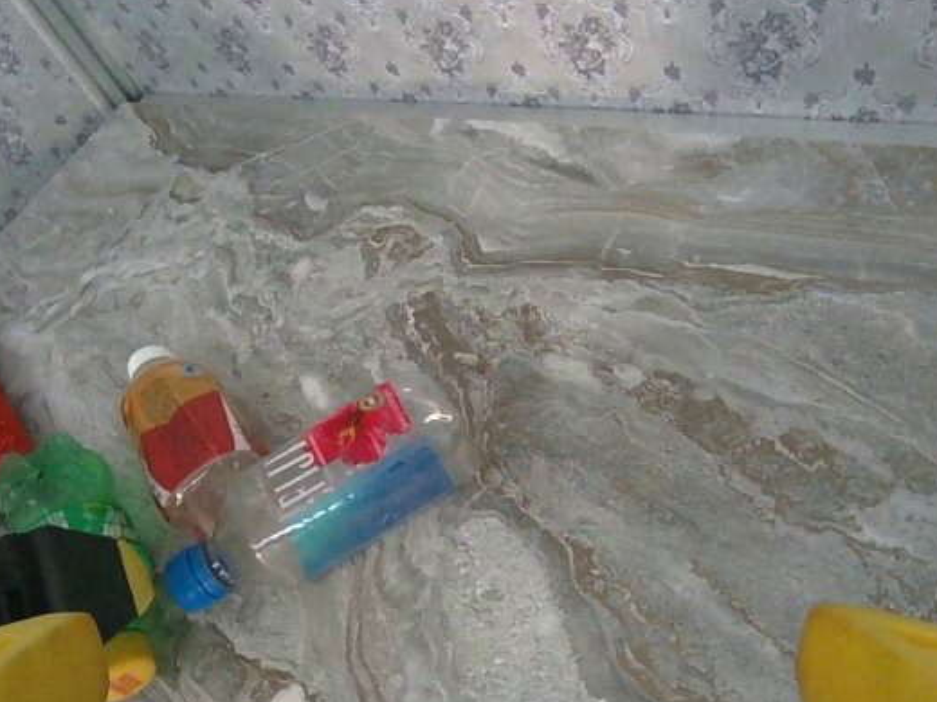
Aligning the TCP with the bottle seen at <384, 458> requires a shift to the left.
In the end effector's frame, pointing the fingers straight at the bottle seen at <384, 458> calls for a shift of 28 mm left and 100 mm down.
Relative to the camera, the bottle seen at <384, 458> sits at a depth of 326 mm.
